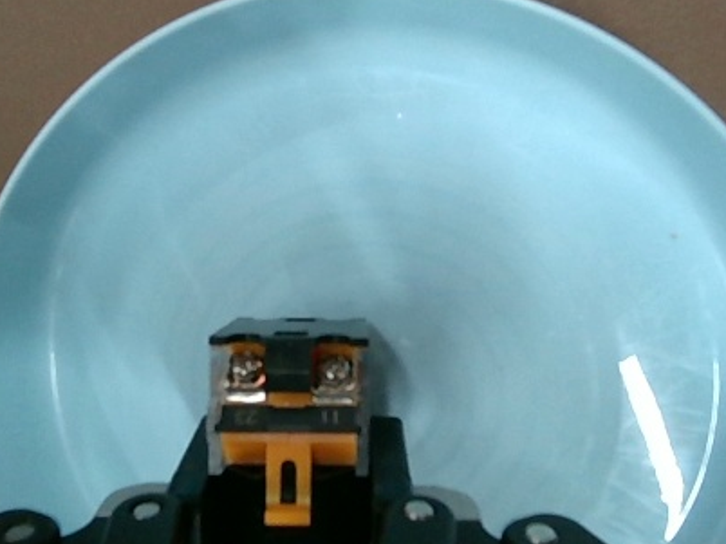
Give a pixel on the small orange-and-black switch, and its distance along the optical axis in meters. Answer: (286, 427), 0.135 m
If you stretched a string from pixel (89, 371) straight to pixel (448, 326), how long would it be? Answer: 0.088 m
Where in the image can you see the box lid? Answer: I'd need a view that shows the box lid, and this one doesn't.
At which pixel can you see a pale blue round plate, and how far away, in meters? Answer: (519, 192), 0.150 m
